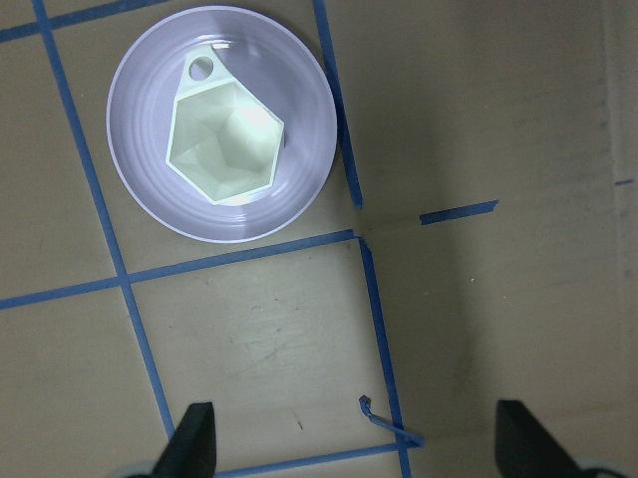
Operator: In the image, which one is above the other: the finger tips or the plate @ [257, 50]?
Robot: The plate @ [257, 50] appears above the finger tips in the image.
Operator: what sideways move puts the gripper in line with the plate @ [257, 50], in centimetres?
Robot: It's 6.8 centimetres to the left.
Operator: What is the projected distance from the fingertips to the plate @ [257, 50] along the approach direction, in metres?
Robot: It's 0.261 metres.
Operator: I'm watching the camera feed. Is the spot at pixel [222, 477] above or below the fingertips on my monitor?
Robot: The spot at pixel [222, 477] appears below the fingertips in the frame.
